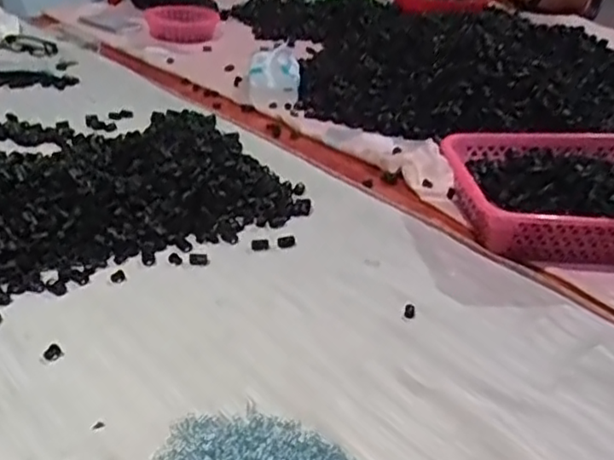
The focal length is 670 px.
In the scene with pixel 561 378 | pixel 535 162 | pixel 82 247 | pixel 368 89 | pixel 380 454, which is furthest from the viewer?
pixel 368 89

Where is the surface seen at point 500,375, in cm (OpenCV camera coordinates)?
(17.1, 12.9, 59.6)

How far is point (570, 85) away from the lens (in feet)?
3.796

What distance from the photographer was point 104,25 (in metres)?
1.466

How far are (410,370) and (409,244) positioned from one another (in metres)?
0.227

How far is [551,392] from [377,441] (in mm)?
176

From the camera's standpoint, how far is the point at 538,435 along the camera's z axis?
1.781 feet

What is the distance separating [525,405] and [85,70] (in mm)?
970

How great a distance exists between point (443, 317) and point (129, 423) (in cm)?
32.6

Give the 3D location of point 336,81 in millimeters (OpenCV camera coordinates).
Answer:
(49, -250, 1136)

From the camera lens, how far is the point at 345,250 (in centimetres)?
76.0

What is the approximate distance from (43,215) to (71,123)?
351 mm

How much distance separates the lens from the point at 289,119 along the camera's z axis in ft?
3.493

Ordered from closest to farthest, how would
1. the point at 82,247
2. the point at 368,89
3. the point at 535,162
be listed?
1. the point at 82,247
2. the point at 535,162
3. the point at 368,89

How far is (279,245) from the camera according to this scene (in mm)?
749

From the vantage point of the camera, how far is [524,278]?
74.7 centimetres

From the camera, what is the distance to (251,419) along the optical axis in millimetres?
515

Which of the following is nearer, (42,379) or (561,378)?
(42,379)

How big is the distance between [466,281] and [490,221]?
71 mm

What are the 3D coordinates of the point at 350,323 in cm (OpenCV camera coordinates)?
(4.2, 9.1, 64.8)

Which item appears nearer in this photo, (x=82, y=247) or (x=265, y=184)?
(x=82, y=247)

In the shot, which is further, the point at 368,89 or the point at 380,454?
the point at 368,89

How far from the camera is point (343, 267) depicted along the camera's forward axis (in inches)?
28.71
